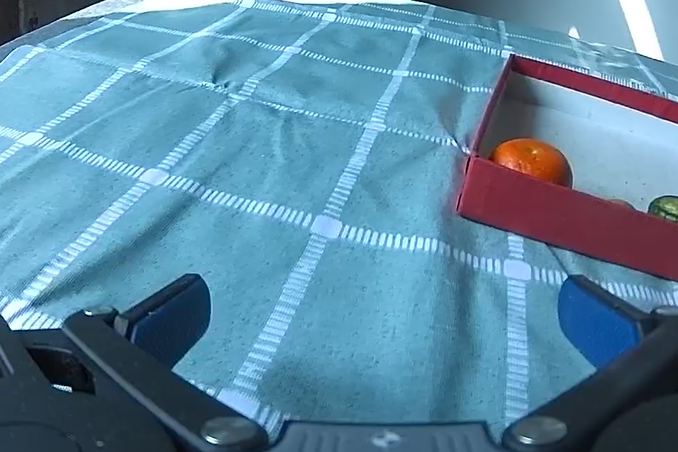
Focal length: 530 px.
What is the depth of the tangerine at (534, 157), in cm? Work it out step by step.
Physical span ~ 3.9 cm
Endpoints: (498, 145), (571, 170)
Span in the image = sqrt((571 - 498)**2 + (170 - 145)**2) = 77 px
Distance = focal length * physical span / span in the image = 530 * 3.9 / 77 = 26.8 cm
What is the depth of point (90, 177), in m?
0.23
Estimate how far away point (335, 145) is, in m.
0.30
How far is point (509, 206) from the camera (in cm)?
24.5
